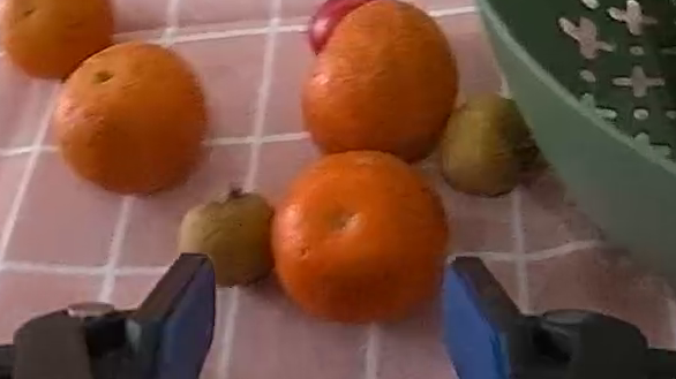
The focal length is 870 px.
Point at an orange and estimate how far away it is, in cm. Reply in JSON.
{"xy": [360, 234], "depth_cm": 19.5}
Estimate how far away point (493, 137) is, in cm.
22.1
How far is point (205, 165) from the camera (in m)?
0.26
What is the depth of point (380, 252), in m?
0.19
